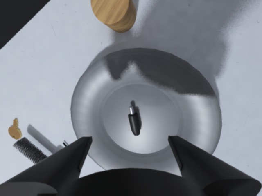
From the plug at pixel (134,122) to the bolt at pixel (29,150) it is 19 centimetres.
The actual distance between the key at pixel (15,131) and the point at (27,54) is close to 15 centimetres.
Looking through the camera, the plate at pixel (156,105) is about 15 centimetres away.
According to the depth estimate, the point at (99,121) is 17 centimetres from the camera.
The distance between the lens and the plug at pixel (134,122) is 15 centimetres.
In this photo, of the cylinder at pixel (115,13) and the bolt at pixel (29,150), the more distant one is the bolt.
